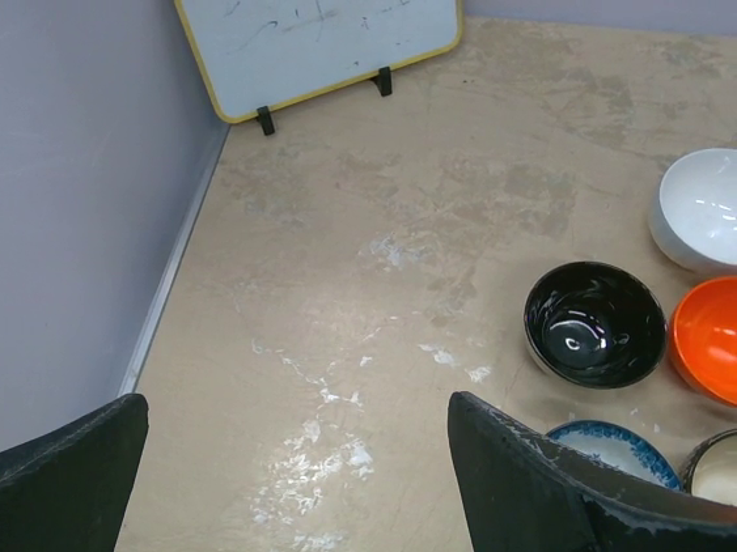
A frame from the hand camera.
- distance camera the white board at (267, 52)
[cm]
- That's 54 cm.
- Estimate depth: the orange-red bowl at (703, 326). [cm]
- About 44 cm.
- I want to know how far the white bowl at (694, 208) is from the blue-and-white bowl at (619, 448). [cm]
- Straight line: 25 cm.
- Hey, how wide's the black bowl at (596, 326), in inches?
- Around 4 in across.
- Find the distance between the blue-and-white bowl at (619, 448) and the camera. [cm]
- Depth: 40 cm.
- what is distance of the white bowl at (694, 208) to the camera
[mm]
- Around 475 mm.
